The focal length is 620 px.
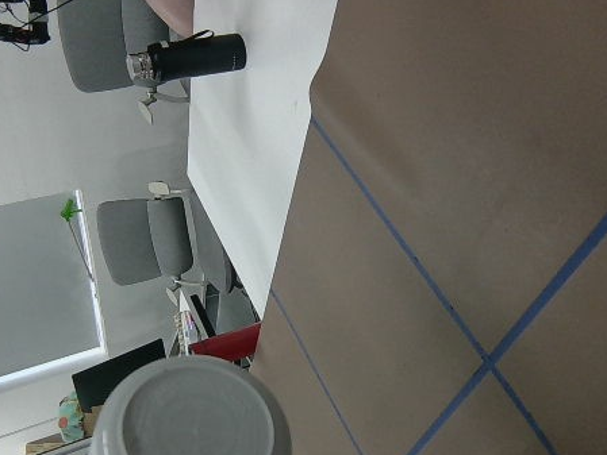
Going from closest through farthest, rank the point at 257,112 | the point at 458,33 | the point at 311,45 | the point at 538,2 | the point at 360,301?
1. the point at 538,2
2. the point at 458,33
3. the point at 360,301
4. the point at 311,45
5. the point at 257,112

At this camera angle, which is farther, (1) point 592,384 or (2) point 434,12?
(2) point 434,12

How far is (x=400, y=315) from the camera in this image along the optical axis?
769mm

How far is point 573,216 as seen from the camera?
0.507m

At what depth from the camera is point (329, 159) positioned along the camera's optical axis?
0.837 meters

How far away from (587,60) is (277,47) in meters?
0.735

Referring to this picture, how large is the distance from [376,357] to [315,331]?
0.182 m

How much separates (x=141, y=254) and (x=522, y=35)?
110.72 inches

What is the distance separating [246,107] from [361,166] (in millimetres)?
609

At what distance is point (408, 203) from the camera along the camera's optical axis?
0.700 meters

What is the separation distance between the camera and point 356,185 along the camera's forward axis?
0.793m

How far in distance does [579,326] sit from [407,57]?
30.5 centimetres

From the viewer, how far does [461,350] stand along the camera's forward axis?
67.6cm

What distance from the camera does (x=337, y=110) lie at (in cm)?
78.8

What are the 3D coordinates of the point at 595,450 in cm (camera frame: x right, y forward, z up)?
(24.9, 53.9, -19.1)

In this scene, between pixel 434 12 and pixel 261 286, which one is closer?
pixel 434 12

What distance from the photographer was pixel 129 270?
10.213ft

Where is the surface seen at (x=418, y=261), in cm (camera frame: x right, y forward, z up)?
(12.9, 71.1, -3.8)

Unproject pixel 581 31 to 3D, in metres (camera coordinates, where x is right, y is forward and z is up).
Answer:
(0.197, 0.464, 0.139)

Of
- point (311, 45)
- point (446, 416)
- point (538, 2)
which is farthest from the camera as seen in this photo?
point (311, 45)

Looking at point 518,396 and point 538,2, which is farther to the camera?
point 518,396

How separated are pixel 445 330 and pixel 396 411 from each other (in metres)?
0.198

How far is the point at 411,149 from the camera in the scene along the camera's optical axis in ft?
2.208
